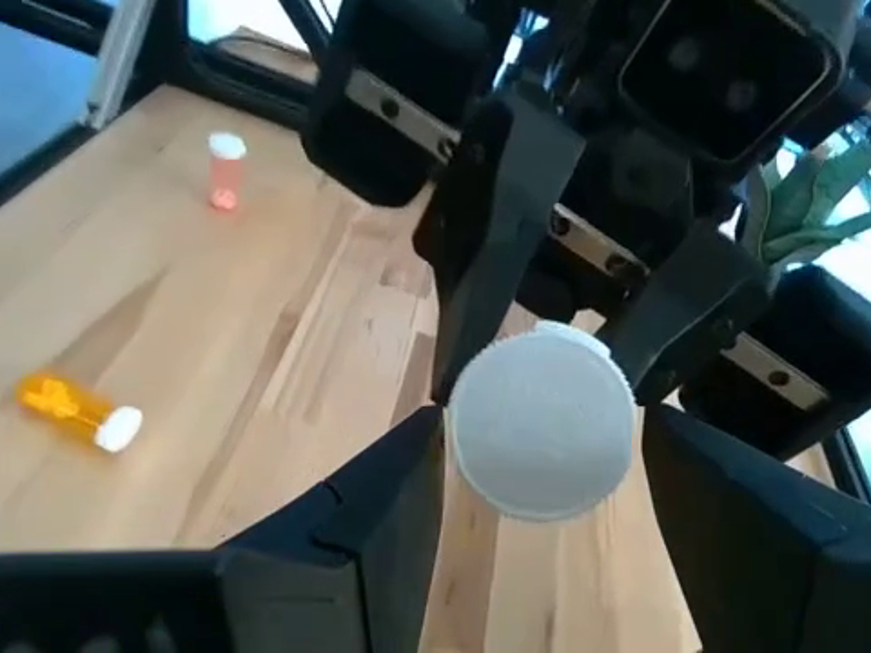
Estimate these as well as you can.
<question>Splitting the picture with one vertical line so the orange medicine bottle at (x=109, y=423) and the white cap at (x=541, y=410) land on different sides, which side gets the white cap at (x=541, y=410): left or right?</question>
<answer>right</answer>
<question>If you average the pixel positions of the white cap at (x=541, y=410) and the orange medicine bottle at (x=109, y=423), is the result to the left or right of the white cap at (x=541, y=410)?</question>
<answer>left</answer>
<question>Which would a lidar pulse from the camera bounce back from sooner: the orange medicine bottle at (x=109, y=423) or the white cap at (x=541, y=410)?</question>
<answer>the white cap</answer>
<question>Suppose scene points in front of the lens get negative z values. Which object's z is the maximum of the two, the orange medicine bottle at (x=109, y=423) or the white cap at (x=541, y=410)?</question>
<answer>the white cap</answer>
